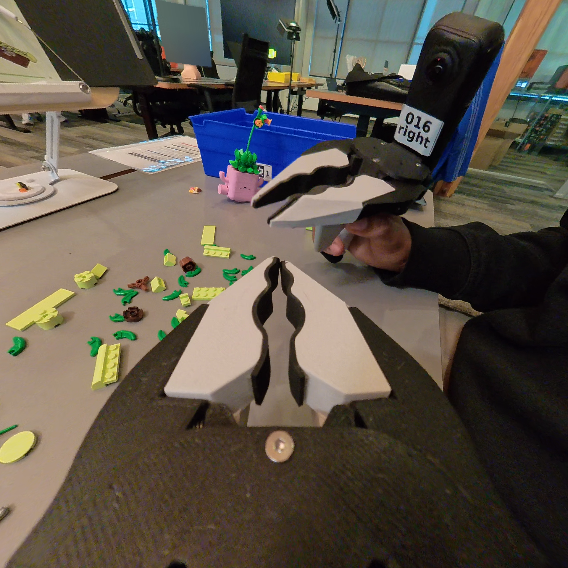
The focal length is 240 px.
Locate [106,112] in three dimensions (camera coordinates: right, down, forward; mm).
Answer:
(-2844, -2754, 3821)

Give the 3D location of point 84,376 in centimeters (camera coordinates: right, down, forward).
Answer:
(-14.8, 6.9, 17.7)

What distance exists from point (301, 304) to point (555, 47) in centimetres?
692.4

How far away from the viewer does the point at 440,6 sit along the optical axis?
4.666m

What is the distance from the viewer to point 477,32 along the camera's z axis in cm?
14.3

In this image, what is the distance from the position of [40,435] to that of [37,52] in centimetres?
42.4

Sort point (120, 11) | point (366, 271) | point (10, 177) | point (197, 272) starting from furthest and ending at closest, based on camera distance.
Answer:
point (10, 177), point (120, 11), point (366, 271), point (197, 272)

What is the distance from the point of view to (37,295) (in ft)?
0.754

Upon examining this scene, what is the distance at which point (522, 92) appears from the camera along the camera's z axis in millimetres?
4114

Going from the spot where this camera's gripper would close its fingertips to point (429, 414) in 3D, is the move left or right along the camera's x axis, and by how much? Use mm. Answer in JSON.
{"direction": "right", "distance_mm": 36}

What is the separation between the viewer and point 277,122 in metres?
0.575

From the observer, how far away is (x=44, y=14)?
29.2 centimetres

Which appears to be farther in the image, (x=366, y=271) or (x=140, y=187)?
(x=140, y=187)

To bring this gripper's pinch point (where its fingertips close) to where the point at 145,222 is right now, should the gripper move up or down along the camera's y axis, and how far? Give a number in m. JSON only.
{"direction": "up", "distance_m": 0.076}

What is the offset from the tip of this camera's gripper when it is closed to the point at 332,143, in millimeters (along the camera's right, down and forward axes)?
(43, -110, 57)

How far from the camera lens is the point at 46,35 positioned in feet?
0.964

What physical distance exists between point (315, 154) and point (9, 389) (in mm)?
281

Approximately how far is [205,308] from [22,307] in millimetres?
242

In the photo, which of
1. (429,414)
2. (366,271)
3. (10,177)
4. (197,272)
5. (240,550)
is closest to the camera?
(240,550)

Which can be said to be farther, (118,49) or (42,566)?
(118,49)

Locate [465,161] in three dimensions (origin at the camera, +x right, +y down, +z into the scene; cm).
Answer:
(131.3, -88.8, 172.6)

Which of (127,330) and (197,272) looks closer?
(127,330)

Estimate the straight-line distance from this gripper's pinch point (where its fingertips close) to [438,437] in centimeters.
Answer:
11.5

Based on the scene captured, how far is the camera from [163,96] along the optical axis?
208.3cm

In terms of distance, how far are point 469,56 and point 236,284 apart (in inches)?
7.90

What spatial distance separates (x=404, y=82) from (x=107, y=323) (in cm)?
173.8

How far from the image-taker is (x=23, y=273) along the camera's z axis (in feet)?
0.820
